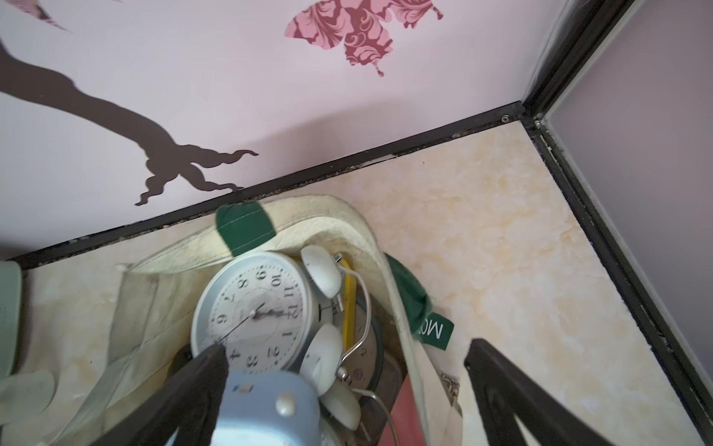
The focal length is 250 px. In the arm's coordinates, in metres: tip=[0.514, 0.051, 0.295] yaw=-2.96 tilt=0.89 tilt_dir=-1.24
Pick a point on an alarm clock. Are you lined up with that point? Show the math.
Alarm clock: at (263, 310)
Going straight down, the gripper lands at: (385, 339)
Offset right in the image ≈ -0.093 m
Offset up in the image ≈ 0.024 m
Image right, in the arm's axes = (cos(yaw), sin(yaw)) = (cos(-2.96), sin(-2.96)) = (-0.984, -0.181)
Image up, in the arm's axes = (-sin(yaw), cos(yaw)) = (0.181, -0.984)
Move = offset right × image right + offset up × image up = -0.093 × (-0.984, -0.181) + 0.024 × (0.181, -0.984) = (0.096, -0.007) m
Target = tip + move = (0.514, 0.051) + (0.096, -0.007) = (0.610, 0.044) m
Length of the move = √(0.096² + (-0.007)²) = 0.096 m
Lined up (within 0.02 m)? 0.096 ≥ 0.02, so no
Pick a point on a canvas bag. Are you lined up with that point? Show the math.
Canvas bag: at (162, 287)
Going straight down, the gripper lands at: (385, 339)
Offset right in the image ≈ -0.175 m
Offset up in the image ≈ 0.040 m
Image right, in the arm's axes = (cos(yaw), sin(yaw)) = (cos(-2.96), sin(-2.96)) = (-0.984, -0.181)
Image up, in the arm's axes = (-sin(yaw), cos(yaw)) = (0.181, -0.984)
Move = offset right × image right + offset up × image up = -0.175 × (-0.984, -0.181) + 0.040 × (0.181, -0.984) = (0.179, -0.008) m
Target = tip + move = (0.514, 0.051) + (0.179, -0.008) = (0.693, 0.043) m
Length of the move = √(0.179² + (-0.008)²) = 0.179 m
Lined up (within 0.02 m)? 0.179 ≥ 0.02, so no
